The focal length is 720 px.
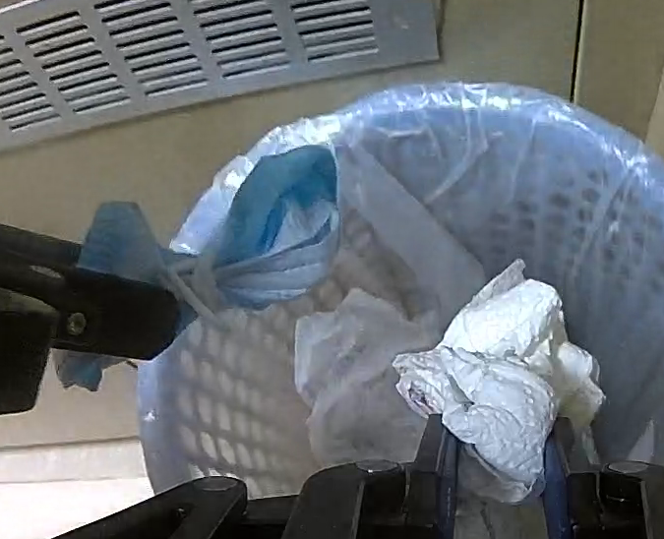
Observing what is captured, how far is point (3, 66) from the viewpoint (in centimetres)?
28.6

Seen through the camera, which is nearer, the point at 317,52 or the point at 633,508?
the point at 633,508

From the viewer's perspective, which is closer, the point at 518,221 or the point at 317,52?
the point at 317,52

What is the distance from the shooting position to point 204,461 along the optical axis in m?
0.297

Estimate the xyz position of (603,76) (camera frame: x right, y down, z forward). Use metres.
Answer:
(0.120, -0.088, 0.307)

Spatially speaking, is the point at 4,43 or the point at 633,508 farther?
the point at 4,43

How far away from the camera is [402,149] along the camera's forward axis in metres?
0.326

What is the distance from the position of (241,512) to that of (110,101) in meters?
0.259

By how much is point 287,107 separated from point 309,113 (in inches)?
0.44

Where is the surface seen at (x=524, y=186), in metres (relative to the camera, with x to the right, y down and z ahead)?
(0.087, -0.038, 0.327)

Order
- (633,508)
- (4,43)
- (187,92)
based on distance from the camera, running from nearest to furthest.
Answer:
(633,508)
(4,43)
(187,92)

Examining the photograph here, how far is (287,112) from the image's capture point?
0.326 m

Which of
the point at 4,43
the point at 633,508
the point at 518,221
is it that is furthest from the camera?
the point at 518,221

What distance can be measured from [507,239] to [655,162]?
0.104 m

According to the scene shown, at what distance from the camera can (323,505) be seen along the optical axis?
0.286 ft

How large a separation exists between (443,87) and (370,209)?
0.226 feet

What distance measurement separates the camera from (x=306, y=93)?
31.5cm

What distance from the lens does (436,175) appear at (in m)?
0.338

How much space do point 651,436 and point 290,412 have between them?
17.7 cm

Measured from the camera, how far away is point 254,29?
279mm

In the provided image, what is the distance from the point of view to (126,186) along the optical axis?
0.371m

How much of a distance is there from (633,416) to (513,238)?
0.108m

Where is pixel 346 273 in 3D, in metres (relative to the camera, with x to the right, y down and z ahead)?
(0.007, 0.002, 0.369)
